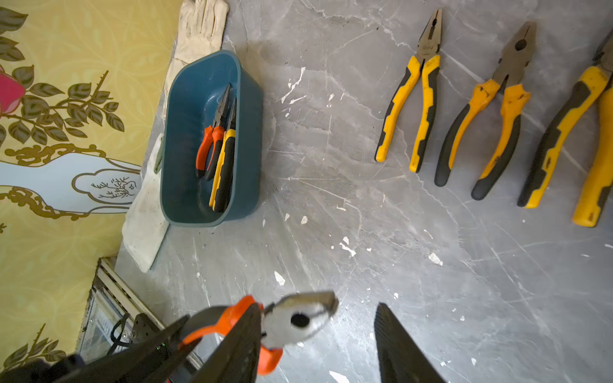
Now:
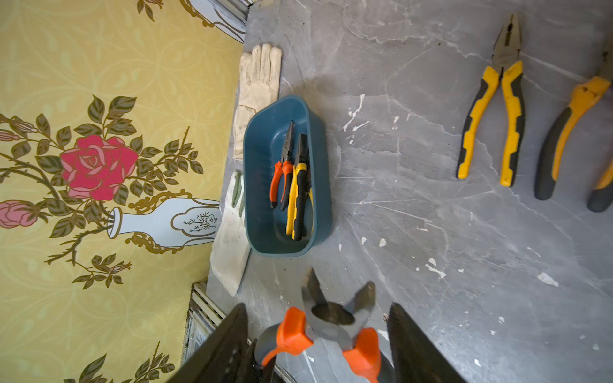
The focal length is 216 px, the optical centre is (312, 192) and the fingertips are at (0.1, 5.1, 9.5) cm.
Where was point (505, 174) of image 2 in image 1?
[413, 159]
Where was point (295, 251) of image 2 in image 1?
[210, 221]
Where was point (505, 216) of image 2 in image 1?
[410, 200]
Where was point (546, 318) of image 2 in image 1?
[430, 294]
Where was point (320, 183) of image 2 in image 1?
[247, 152]
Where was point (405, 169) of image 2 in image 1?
[333, 148]
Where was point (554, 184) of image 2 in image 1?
[449, 173]
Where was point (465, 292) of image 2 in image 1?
[370, 270]
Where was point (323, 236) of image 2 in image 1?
[248, 210]
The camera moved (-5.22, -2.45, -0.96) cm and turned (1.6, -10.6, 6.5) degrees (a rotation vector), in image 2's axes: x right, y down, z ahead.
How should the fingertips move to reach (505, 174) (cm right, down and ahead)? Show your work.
In image 1: (413, 159)
Lens distortion: small
Without the rotation = (413, 159) rotated by (-1.6, 10.6, -6.5) degrees = (461, 147)
Parallax in x = 461 - 505 = -44 px
Pixels from centre = 461 - 312 = 149 px
Depth = (focal length × move right - pixels from centre × move ahead) / parallax = (216 × (-5.22) - 149 × (-0.96)) / (-44) = (-1127.52 - (-143.04)) / (-44) = -984.48 / (-44) = 22.4 cm
Right of the camera = (x - centre x) × depth / focal length = (505 - 312) × 22.4 / 216 = 20.0 cm
Down from the camera = (y - centre y) × depth / focal length = (174 - 192) × 22.4 / 216 = -1.9 cm
From the fingertips = (right, down, depth) - fingertips = (20.0, -1.9, 22.4) - (0.1, 5.1, 9.5) = (19.9, -7.0, 12.9) cm
Would closing now pinch that exact spot? no
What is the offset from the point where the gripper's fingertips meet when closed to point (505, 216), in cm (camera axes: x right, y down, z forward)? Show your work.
In image 1: (410, 200)
Lens distortion: small
Without the rotation = (410, 200) rotated by (-1.6, 10.6, -6.5) degrees = (464, 192)
Parallax in x = 464 - 505 = -41 px
Pixels from centre = 464 - 312 = 152 px
Depth = (focal length × move right - pixels from centre × move ahead) / parallax = (216 × (-5.22) - 152 × (-0.96)) / (-41) = (-1127.52 - (-145.92)) / (-41) = -981.6 / (-41) = 23.9 cm
Right of the camera ≈ 21.4 cm
Down from the camera ≈ 2.5 cm
From the fingertips = (right, down, depth) - fingertips = (21.4, 2.5, 23.9) - (0.1, 5.1, 9.5) = (21.3, -2.6, 14.4) cm
Would closing now pinch that exact spot? no
